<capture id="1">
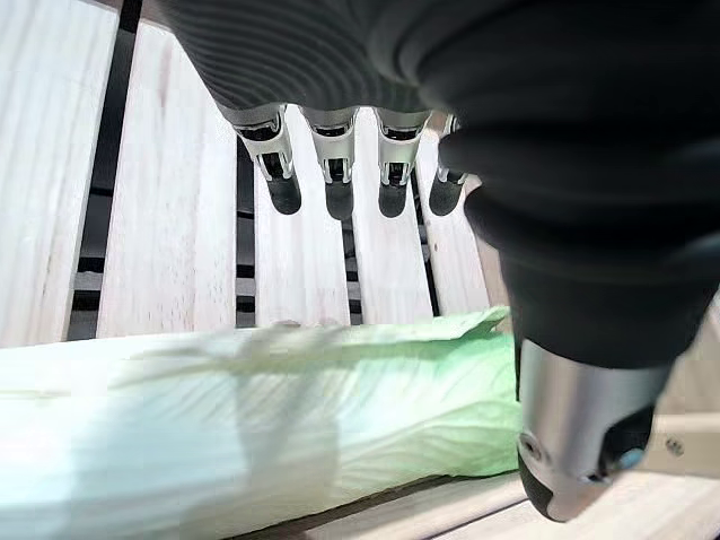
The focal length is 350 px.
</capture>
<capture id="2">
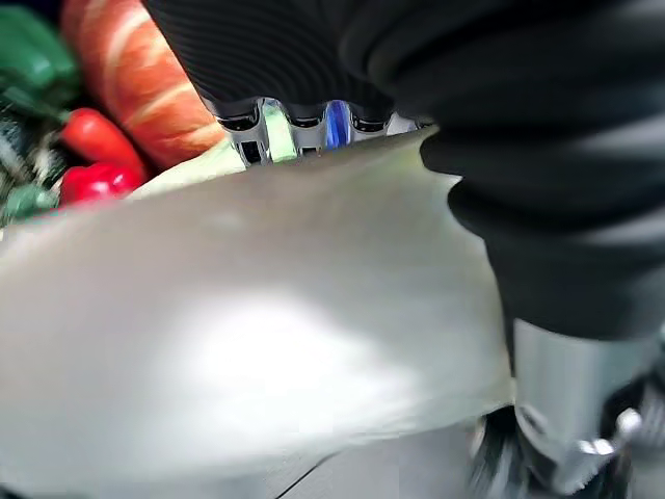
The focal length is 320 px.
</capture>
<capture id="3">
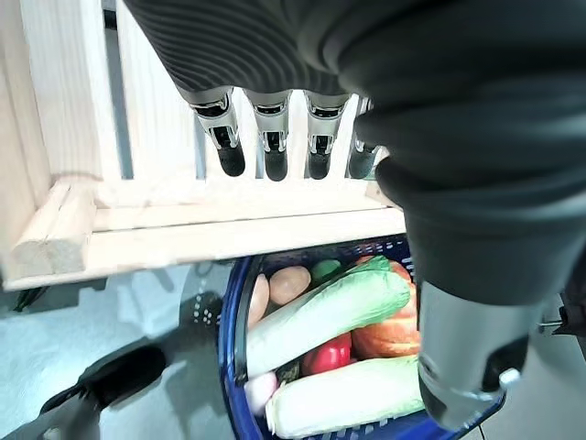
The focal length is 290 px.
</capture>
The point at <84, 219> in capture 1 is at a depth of 0.19 m.
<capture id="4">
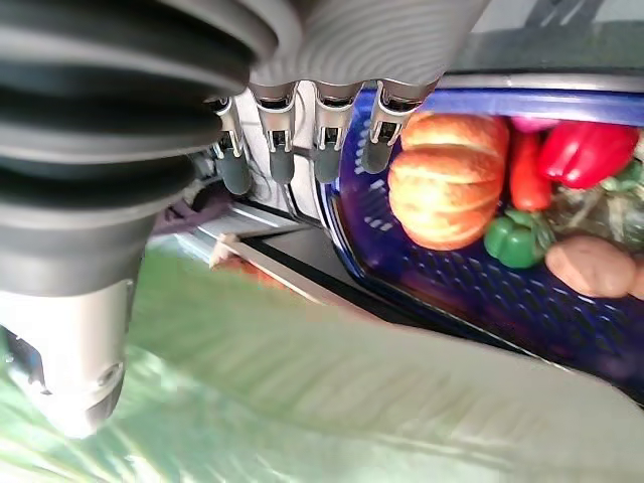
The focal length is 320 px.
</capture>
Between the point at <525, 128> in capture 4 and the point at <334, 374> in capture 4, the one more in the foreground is the point at <334, 374> in capture 4.
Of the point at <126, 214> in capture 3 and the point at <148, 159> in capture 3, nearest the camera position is the point at <126, 214> in capture 3.
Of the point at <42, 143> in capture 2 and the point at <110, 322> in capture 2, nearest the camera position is the point at <110, 322> in capture 2.
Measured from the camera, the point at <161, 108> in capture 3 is 0.28 m away.
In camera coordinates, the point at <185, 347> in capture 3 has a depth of 0.62 m.
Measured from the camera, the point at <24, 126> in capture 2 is 0.28 m away.
